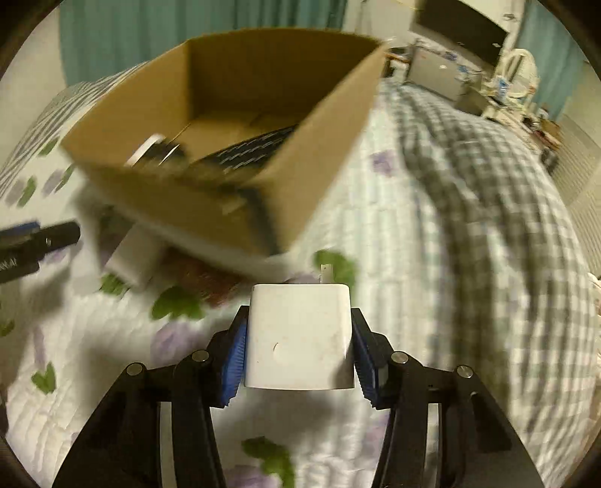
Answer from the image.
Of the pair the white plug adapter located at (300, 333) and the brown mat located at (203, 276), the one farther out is the brown mat.
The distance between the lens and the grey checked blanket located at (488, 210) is 13.6 cm.
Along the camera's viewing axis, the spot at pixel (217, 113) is 25.0 cm out.
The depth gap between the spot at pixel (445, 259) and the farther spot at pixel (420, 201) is 2.9 cm.
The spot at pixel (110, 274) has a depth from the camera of 14.7 cm.
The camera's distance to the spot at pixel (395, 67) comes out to 105.2 cm.
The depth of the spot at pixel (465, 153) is 16.8 cm.
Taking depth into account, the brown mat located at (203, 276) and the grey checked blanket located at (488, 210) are 22.6 cm apart.
